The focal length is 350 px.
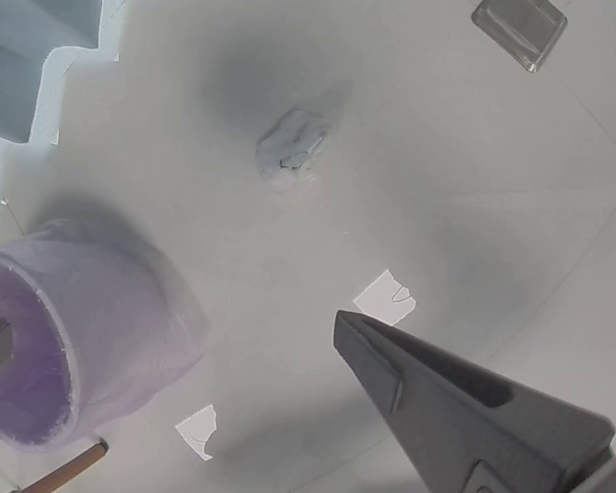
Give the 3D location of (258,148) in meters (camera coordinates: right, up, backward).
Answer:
(-0.063, 0.130, -0.462)

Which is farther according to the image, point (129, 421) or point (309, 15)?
point (129, 421)

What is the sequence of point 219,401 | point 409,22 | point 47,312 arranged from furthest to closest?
point 219,401 > point 409,22 > point 47,312

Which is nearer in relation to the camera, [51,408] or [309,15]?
[51,408]

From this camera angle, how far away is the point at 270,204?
1.583ft

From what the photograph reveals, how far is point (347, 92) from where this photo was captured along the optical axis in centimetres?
45.9

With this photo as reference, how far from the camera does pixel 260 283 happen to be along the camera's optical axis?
0.495 meters

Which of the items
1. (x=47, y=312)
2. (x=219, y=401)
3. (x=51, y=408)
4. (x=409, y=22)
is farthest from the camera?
(x=219, y=401)

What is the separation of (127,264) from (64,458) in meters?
0.488

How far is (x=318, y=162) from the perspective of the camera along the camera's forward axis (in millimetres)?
472

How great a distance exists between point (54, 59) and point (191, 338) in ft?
1.797

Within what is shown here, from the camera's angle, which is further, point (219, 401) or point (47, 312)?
point (219, 401)

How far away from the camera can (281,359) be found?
50.4cm

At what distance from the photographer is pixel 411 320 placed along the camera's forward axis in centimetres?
48.6

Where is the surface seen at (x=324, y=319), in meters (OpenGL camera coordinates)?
(0.023, -0.096, -0.494)

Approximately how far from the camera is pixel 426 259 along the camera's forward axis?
0.475m

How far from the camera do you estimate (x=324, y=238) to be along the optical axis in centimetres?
48.2

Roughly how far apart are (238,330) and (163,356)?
0.386ft

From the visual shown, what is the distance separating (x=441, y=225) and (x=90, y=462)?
654 mm

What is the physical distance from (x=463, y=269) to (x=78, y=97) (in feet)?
2.143

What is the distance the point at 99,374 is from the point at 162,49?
0.472 metres

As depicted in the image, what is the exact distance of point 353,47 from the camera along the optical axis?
45.1 centimetres

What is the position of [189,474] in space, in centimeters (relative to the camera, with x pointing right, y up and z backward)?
(-16.3, -39.0, -54.0)
